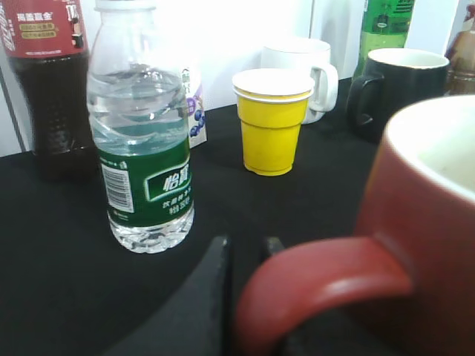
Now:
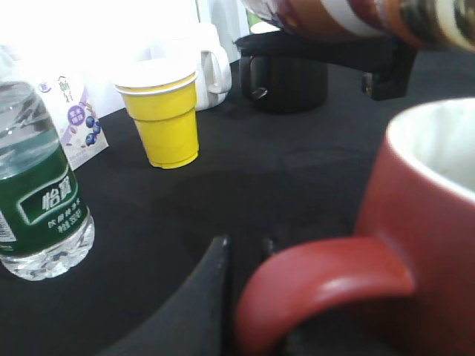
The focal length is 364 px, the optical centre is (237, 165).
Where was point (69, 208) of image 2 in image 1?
[182, 194]
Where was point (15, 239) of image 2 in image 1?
[133, 211]
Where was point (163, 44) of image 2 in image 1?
[276, 54]
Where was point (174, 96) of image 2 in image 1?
[287, 108]
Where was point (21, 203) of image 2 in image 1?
[148, 180]
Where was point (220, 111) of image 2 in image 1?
[316, 129]
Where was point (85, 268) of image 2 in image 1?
[178, 252]
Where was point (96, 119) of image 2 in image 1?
[203, 114]
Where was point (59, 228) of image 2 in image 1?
[170, 209]
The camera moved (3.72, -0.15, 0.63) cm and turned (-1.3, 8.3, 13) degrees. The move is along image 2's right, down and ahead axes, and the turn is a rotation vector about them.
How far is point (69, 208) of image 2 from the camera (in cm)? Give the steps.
In image 1: (182, 194)
Lens distortion: small
With the camera's turn undone = (182, 194) rotated by (1.3, -8.3, -13) degrees = (134, 205)
Disparity in x = 134 − 69 = 65 px
Pixels from centre = 134 − 237 = -103 px
Depth = (focal length × move right − pixels from centre × move ahead) / disparity = (364 × 3.72 − (-103) × 0.63) / 65 = (1354.08 − (-64.89)) / 65 = 1418.97 / 65 = 21.8 cm
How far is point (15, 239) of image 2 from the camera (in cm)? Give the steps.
In image 1: (133, 211)
Lens distortion: small
With the camera's turn undone = (133, 211) rotated by (1.3, -8.3, -13) degrees = (87, 234)
Disparity in x = 87 − 15 = 72 px
Pixels from centre = 87 − 237 = -150 px
Depth = (focal length × move right − pixels from centre × move ahead) / disparity = (364 × 3.72 − (-150) × 0.63) / 72 = (1354.08 − (-94.5)) / 72 = 1448.58 / 72 = 20.1 cm
